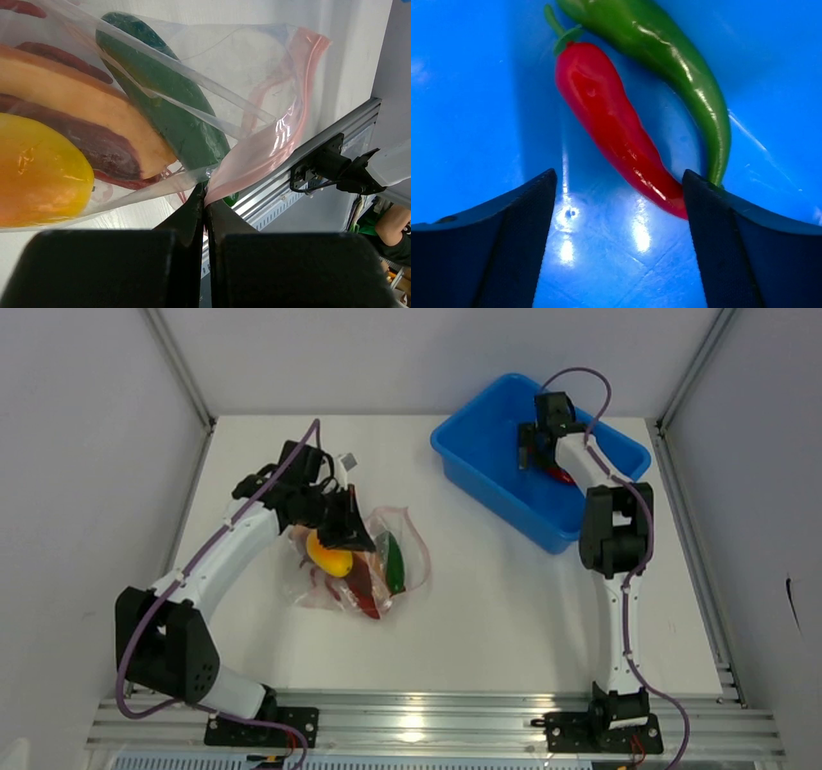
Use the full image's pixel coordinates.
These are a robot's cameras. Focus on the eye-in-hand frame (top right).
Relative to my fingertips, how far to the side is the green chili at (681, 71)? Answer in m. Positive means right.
0.03
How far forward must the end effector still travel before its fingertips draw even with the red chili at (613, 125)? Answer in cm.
2
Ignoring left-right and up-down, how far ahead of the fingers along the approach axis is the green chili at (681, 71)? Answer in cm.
4
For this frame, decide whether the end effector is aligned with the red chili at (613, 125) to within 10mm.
No.
